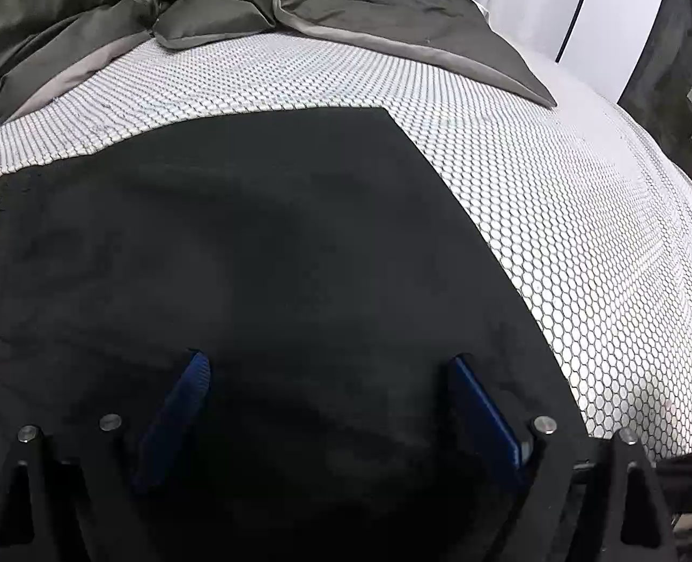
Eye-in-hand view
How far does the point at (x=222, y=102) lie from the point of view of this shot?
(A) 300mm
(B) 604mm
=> A
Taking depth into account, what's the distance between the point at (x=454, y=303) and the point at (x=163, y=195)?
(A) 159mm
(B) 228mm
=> A
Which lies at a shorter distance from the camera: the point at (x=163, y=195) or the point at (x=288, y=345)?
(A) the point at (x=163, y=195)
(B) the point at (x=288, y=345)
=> B
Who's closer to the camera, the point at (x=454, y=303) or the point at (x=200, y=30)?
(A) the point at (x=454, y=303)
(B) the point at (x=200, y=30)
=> A
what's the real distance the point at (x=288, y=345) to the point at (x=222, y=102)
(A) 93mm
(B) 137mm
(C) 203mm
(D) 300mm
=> D
